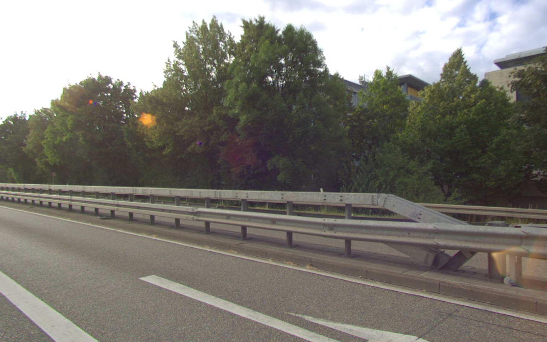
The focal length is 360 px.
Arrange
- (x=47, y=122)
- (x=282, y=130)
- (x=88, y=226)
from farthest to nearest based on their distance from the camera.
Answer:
(x=47, y=122) → (x=282, y=130) → (x=88, y=226)

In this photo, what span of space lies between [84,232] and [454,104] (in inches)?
892

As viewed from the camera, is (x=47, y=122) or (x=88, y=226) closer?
(x=88, y=226)

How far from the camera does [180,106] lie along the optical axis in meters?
27.5

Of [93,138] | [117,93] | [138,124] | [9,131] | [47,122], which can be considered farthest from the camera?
[9,131]

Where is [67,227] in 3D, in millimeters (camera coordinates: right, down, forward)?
(-6245, 1656, 10986)

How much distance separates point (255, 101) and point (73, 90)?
30177 mm

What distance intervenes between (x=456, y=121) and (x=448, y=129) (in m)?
0.71

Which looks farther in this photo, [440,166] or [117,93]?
[117,93]

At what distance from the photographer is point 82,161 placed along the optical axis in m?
46.0

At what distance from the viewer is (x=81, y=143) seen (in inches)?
1484

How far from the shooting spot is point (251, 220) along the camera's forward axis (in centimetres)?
726

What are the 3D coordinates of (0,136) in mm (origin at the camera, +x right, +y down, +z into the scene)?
(-46339, -5749, 61632)

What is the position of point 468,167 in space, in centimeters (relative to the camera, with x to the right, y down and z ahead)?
(1263, -19, 2306)

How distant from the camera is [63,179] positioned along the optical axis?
51.4 meters

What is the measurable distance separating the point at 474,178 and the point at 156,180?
2696cm

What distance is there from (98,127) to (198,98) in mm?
17354

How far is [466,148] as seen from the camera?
24443mm

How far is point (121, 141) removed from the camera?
39180mm

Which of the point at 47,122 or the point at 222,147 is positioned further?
the point at 47,122

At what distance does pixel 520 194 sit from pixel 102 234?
3073 cm

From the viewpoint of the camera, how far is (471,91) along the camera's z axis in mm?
23450

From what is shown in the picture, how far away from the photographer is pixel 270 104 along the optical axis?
2094cm
